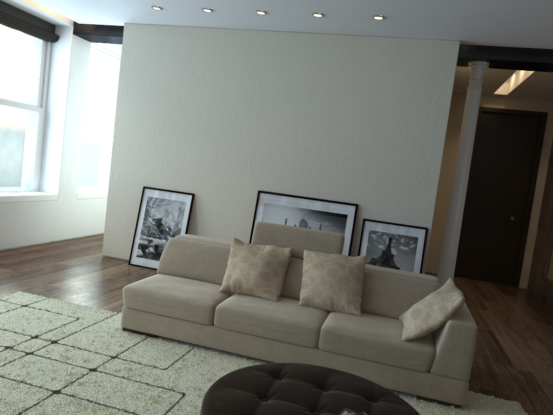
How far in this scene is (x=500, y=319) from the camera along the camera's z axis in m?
5.63

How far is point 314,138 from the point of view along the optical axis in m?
5.50

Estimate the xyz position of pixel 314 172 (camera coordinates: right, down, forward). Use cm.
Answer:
(43, -41, 552)

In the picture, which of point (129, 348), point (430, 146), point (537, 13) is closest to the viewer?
point (129, 348)

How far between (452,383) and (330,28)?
3.77 metres

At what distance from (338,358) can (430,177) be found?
2.64m

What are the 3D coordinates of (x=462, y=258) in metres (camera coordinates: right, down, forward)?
(3.09, 0.84, 7.99)

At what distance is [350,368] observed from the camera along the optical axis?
10.8 feet

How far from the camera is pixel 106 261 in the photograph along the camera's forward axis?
19.7ft

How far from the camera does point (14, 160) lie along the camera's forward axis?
6.33 m

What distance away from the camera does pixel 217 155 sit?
5.80 meters

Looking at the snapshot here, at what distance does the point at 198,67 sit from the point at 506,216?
17.8 ft

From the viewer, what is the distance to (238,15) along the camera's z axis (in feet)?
16.9

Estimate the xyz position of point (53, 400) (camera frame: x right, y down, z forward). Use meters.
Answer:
(-1.22, 1.05, 2.62)

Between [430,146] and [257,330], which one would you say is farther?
[430,146]

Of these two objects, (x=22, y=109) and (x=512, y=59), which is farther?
(x=22, y=109)

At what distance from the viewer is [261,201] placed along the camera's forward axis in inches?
223

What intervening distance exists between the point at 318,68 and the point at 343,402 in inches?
159

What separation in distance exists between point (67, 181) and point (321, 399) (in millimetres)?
5745

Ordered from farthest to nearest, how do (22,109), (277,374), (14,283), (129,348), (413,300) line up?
(22,109)
(14,283)
(413,300)
(129,348)
(277,374)

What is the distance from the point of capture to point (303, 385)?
2425mm

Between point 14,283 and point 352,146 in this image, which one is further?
point 352,146

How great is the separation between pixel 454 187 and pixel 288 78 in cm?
230
